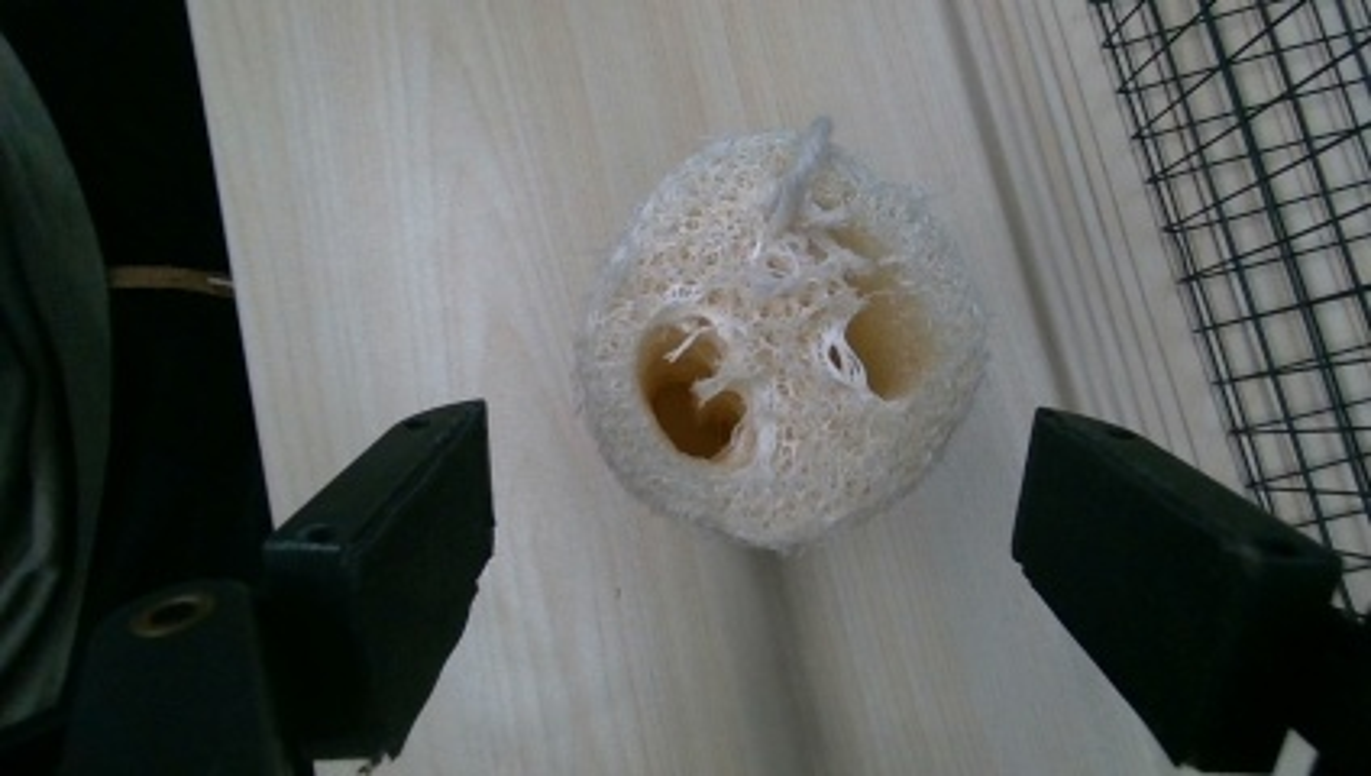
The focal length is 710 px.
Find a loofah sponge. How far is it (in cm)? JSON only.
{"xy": [784, 341], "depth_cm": 10.5}
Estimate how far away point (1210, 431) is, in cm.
17.5
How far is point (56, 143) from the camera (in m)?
0.295
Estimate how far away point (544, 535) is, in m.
0.181
